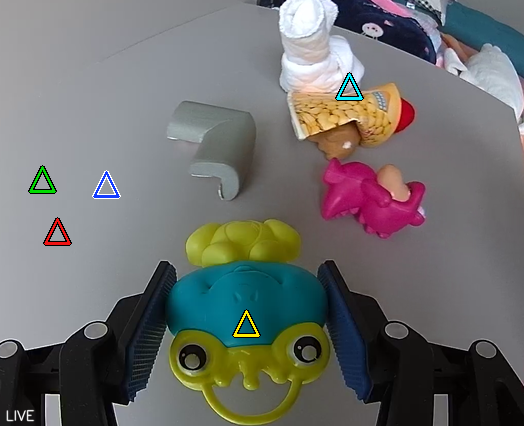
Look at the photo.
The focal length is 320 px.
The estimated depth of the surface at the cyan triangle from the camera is 0.258 m.
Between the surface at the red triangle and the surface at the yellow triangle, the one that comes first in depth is the surface at the yellow triangle.
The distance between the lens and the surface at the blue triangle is 0.199 m.
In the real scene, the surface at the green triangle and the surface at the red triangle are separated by 0.057 m, point to point.
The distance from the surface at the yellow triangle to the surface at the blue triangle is 0.160 m.
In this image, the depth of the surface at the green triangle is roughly 0.197 m.
